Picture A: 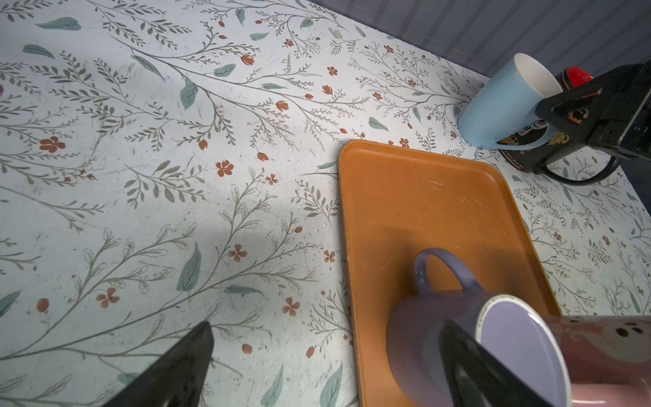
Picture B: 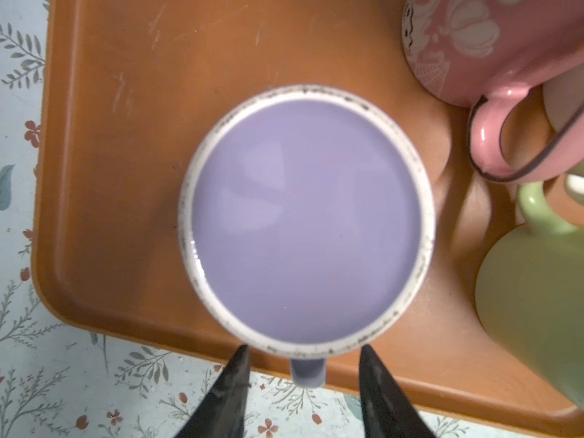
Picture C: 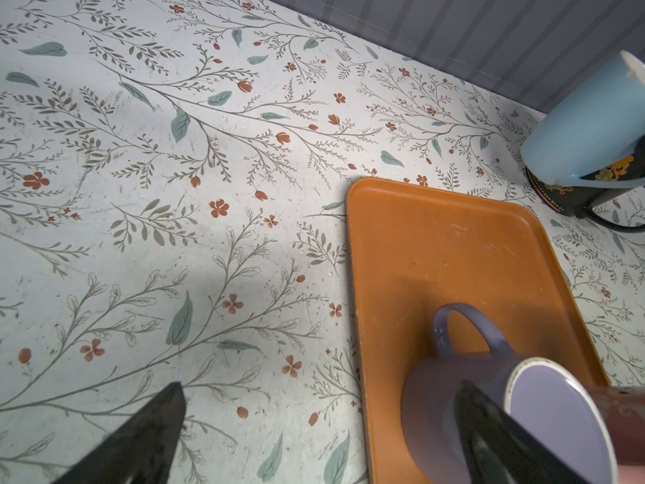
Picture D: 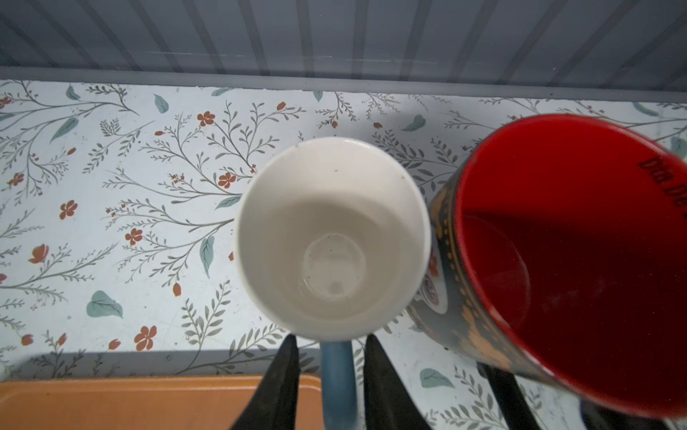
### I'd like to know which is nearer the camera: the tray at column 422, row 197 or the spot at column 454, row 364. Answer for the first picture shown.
The spot at column 454, row 364.

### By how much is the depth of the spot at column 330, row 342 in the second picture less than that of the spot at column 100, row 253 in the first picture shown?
9.2 cm.

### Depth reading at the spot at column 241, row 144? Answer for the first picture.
Roughly 23.8 cm.

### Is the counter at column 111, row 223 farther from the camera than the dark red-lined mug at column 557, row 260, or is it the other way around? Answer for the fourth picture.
The counter.

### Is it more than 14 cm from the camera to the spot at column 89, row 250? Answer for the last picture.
Yes.

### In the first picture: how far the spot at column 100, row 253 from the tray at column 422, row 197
Roughly 31.2 cm.

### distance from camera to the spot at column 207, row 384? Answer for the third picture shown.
Roughly 18.1 cm.

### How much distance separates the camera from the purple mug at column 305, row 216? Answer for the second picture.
Roughly 7.1 cm.

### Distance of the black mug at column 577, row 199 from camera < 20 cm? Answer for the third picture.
No.

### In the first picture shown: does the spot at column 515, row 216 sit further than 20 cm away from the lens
Yes.

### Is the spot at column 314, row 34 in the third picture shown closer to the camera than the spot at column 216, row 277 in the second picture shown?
No.

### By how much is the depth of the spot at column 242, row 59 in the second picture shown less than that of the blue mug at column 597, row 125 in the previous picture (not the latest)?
11.4 cm.

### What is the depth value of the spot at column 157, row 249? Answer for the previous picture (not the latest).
Roughly 20.5 cm.

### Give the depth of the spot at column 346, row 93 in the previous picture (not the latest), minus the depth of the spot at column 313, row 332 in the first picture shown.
16.3 cm.

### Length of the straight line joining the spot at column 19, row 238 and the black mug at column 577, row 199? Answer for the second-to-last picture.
Roughly 57.9 cm.

